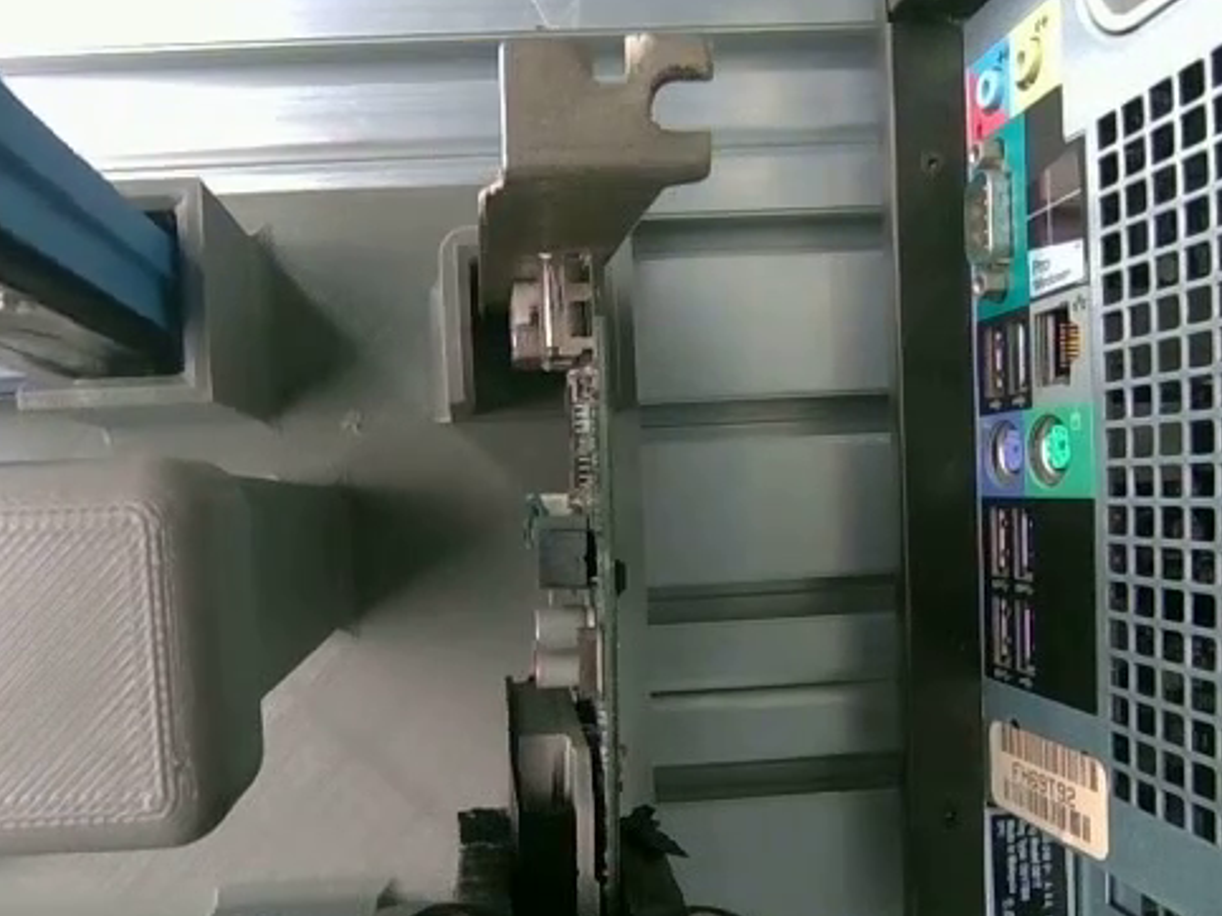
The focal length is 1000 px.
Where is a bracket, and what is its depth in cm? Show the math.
Location: (583, 137)
Edge pixels: (501, 167), (705, 173)
Size in the image = sqrt((705 - 501)^2 + (173 - 167)^2) = 204 px
Real size ≈ 2.2 cm
Distance from the camera = focal length * real size / size in the image = 1000 * 2.2 / 204 = 10.8 cm
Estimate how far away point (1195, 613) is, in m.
0.144
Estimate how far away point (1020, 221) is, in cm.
18.1
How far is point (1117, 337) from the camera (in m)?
0.159
